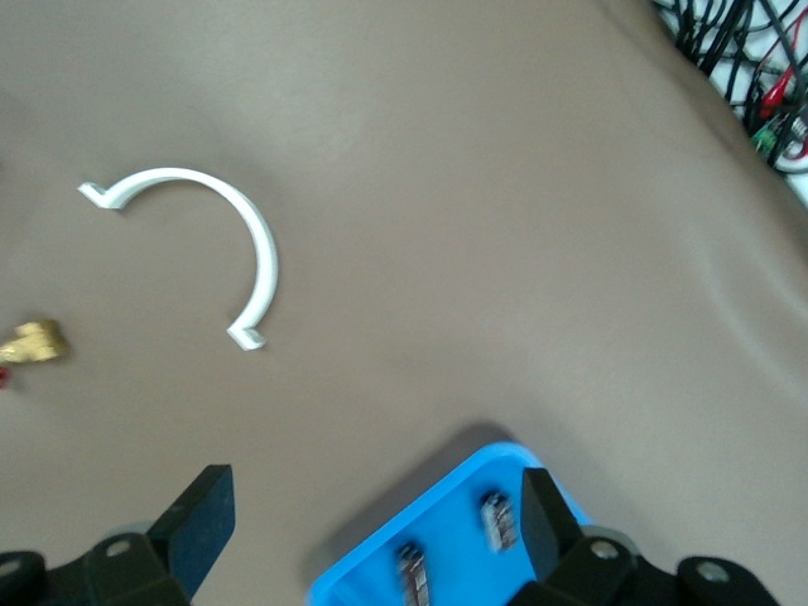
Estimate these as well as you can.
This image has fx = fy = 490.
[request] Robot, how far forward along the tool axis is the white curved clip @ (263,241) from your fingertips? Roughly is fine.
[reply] About 27 centimeters.
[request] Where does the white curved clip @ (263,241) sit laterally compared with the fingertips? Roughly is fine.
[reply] 11 centimeters left.
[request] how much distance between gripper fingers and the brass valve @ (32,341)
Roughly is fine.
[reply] About 42 centimeters.
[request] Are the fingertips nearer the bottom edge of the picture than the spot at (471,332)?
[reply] Yes.
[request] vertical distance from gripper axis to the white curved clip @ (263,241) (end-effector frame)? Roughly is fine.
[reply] 10 centimeters up.
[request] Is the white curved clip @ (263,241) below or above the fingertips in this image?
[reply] Above.
